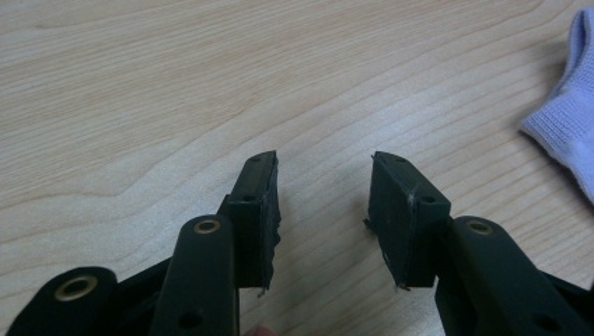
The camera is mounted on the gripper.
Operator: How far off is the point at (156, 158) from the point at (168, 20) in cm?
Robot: 8.0
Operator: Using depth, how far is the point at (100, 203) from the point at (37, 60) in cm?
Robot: 8.9
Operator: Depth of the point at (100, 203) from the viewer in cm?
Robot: 11.5
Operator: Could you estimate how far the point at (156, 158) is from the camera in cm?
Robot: 12.2
